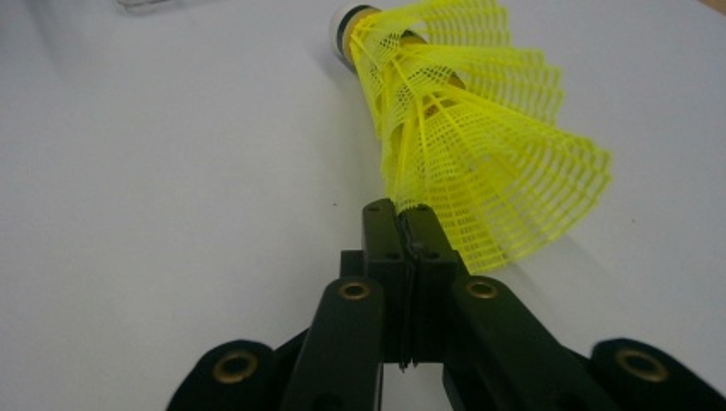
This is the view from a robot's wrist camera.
straight-line distance point (23, 105) to point (199, 48) (millimeters): 77
straight-line distance point (675, 322) to point (576, 77) (millimeters): 128
straight-line distance point (173, 71) to point (278, 262) (millimeters): 111
